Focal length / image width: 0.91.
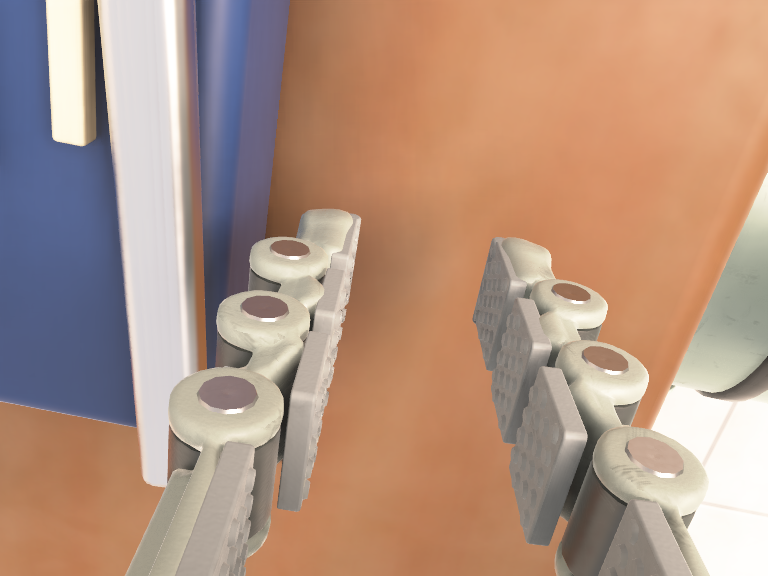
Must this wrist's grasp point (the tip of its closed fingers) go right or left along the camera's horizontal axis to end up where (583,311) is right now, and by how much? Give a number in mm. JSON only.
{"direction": "right", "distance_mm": 30}

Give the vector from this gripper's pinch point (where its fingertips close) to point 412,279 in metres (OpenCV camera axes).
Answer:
(0.001, -0.007, 0.068)

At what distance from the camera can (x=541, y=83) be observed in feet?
0.62

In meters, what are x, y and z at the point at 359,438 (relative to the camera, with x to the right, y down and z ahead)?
(-0.009, 0.053, 0.248)

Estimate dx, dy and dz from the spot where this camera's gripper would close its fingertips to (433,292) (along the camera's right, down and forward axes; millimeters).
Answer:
(8, -3, 70)

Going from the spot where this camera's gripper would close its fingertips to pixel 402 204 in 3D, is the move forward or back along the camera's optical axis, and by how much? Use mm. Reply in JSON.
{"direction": "forward", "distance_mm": 57}

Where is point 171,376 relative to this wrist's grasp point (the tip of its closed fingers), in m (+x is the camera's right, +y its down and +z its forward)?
(-0.055, 0.016, 0.009)

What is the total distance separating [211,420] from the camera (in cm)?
8.8

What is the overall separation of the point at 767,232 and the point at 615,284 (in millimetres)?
273

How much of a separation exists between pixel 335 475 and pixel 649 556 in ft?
0.61

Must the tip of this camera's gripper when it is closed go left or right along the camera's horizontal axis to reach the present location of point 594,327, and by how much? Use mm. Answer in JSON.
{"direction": "right", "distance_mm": 33}

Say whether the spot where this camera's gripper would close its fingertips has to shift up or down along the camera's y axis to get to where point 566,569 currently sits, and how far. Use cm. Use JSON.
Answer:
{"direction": "down", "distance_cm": 3.7}

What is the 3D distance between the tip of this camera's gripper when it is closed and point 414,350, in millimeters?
82

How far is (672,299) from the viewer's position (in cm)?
21.4

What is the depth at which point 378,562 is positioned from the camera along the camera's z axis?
27.6 cm

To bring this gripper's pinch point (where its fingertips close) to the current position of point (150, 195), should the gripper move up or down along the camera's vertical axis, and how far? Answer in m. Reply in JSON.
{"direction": "up", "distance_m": 0.022}

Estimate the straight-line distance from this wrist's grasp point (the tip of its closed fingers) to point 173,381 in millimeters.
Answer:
59

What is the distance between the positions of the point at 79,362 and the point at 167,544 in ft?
0.38

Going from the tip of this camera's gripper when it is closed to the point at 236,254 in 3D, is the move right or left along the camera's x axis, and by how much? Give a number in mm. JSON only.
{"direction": "left", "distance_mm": 43}

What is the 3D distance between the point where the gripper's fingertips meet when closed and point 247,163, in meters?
0.05
